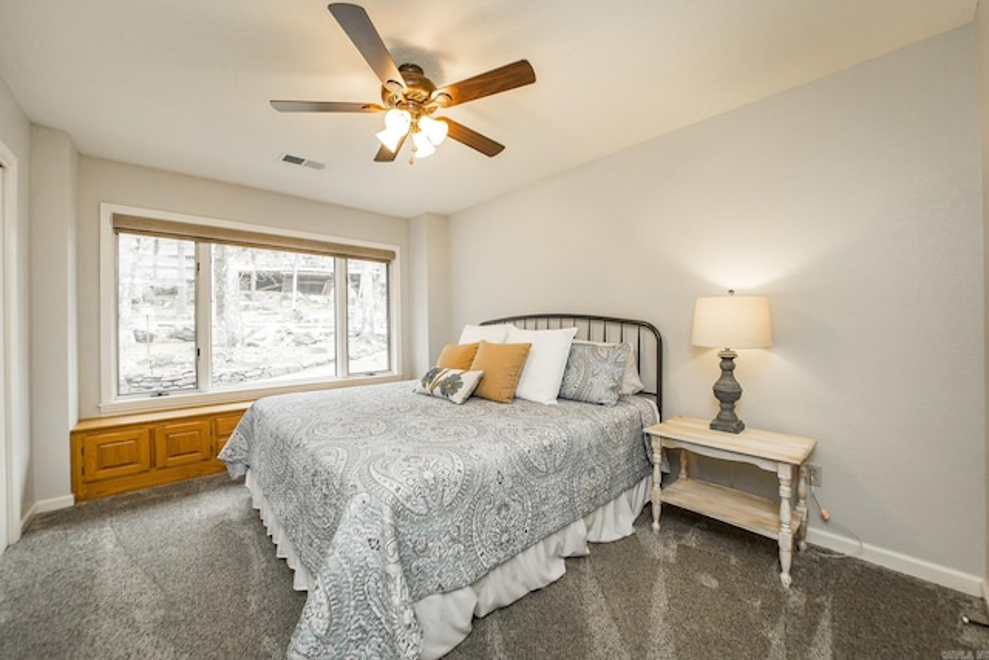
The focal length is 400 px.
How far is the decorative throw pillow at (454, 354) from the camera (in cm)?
309.6
